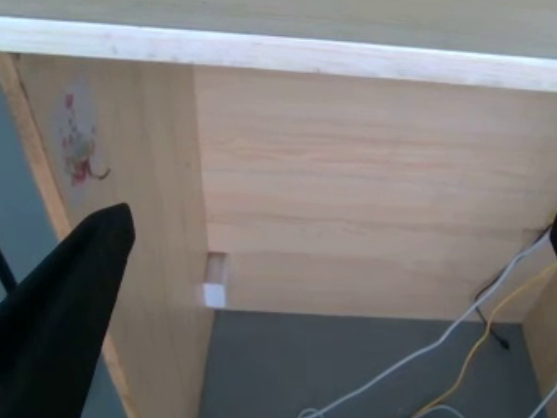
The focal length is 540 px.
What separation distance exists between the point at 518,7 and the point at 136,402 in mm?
550

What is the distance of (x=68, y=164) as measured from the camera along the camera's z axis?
398mm

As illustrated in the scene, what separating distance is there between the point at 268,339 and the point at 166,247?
21.55 inches

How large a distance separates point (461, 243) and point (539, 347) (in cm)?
32.3

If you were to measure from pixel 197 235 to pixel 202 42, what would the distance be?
707 millimetres

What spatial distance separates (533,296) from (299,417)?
579mm

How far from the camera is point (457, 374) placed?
3.821 feet

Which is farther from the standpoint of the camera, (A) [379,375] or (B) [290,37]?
(A) [379,375]

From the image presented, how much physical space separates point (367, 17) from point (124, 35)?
0.423ft

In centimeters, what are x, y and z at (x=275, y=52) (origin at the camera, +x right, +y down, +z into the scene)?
(-0.2, -7.9, 28.6)

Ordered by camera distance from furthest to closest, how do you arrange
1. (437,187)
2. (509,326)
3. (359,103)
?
(509,326)
(437,187)
(359,103)

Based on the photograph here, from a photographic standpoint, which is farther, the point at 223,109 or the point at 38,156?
the point at 223,109

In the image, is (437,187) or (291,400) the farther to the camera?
(291,400)

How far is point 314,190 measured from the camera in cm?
100.9

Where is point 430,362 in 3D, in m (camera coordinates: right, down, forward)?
(0.336, 0.343, 1.180)

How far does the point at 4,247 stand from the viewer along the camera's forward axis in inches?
52.35

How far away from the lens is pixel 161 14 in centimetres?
29.5

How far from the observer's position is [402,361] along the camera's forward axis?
1.182 m

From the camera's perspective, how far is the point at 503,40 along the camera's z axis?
11.64 inches

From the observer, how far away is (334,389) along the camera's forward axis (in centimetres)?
113.4

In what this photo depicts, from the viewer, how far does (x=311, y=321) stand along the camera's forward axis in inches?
48.77

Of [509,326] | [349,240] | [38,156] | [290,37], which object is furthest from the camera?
[509,326]

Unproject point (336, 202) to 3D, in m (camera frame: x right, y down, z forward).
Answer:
(0.108, -0.008, 1.027)
